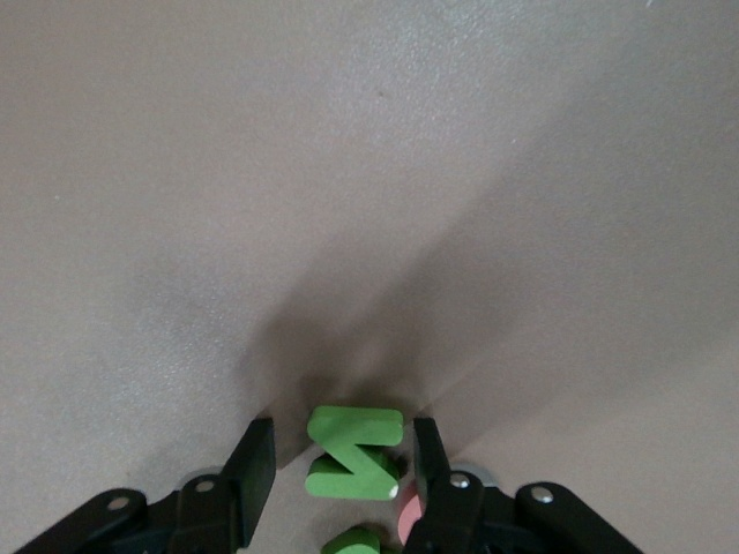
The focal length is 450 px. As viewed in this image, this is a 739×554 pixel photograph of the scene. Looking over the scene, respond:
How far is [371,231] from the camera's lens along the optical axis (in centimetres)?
14.3

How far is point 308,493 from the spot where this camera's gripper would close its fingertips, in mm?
22

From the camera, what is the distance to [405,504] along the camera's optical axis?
156 millimetres

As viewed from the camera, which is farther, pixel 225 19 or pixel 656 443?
pixel 656 443

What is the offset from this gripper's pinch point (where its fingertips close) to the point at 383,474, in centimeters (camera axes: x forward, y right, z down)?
(-1.1, 1.5, 0.7)

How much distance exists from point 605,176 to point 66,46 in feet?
0.557

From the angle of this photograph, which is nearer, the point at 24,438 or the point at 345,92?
the point at 345,92

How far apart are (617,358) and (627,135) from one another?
72mm

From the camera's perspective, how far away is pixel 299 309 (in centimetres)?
14.8

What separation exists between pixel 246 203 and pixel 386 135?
0.049 meters

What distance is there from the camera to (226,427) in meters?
0.156

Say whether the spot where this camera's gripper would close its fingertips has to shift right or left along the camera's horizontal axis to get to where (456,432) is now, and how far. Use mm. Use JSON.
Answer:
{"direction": "right", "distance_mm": 40}

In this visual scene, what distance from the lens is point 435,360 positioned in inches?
5.92

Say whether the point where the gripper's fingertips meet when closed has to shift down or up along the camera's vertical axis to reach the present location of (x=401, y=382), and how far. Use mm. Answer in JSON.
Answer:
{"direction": "up", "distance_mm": 24}

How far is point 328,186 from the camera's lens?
0.140 metres

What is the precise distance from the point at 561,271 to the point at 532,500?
0.072 m

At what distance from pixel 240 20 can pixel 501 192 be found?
9.4cm

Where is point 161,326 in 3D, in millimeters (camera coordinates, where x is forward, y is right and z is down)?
(149, -71, 16)

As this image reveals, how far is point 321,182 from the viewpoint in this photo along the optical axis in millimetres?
140

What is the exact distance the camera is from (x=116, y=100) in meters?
0.136

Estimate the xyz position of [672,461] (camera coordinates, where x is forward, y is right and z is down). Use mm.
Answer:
(156, 106, 64)

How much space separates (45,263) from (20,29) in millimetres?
71

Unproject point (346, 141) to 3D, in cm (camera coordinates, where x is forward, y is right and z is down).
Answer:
(13.8, -0.8, -4.2)

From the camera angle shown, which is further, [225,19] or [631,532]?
[631,532]

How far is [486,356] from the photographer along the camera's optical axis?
0.150 m
